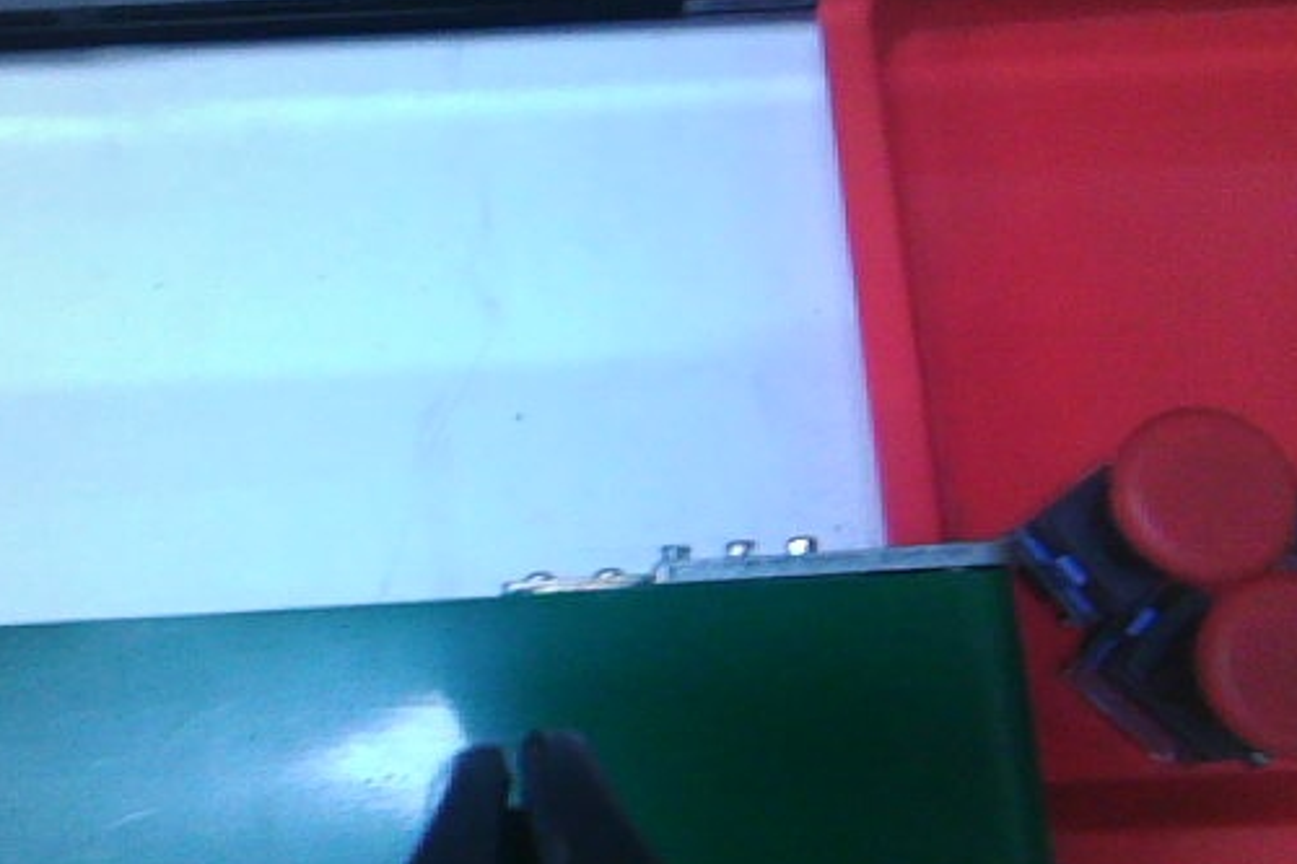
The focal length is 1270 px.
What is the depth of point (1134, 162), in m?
0.359
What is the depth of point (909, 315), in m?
0.323
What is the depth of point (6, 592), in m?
0.348
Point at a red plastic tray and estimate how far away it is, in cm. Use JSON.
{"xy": [1090, 110], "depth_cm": 36.3}
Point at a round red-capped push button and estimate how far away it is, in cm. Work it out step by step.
Position in the image: (1204, 491)
Edges: (1204, 408), (1204, 585)
Apparent size = 585 - 408 = 177 px
Physical size: about 3.7 cm
Distance = focal length * physical size / apparent size = 1270 * 3.7 / 177 = 26.5 cm
